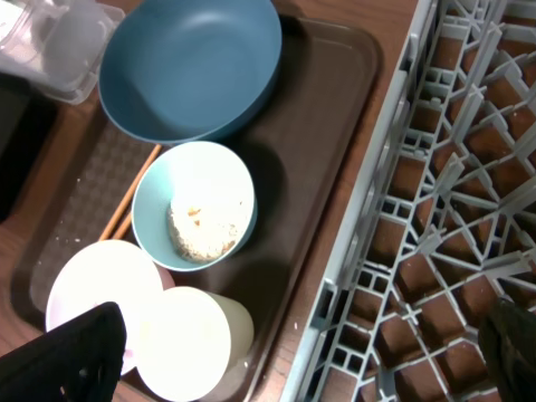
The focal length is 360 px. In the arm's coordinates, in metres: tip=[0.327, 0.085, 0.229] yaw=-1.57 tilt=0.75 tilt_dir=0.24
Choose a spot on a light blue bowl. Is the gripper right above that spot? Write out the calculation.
Light blue bowl: pixel (200, 166)
Going straight down, the gripper lands at: (356, 316)
Gap right in the picture ≈ -0.144 m
Gap up in the picture ≈ 0.137 m
Picture right, in the arm's axes = (cos(yaw), sin(yaw)) = (cos(-1.57), sin(-1.57)) = (0.001, -1.000)
Picture up, in the arm's axes = (-sin(yaw), cos(yaw)) = (1.000, 0.001)
Move = gap right × picture right + gap up × picture up = -0.144 × (0.001, -1.000) + 0.137 × (1.000, 0.001) = (0.137, 0.144) m
Goal = tip + move = (0.327, 0.085) + (0.137, 0.144) = (0.464, 0.229) m
Length of the move = √(0.137² + 0.144²) = 0.199 m
Lined up (within 0.02 m)? 0.199 ≥ 0.02, so no
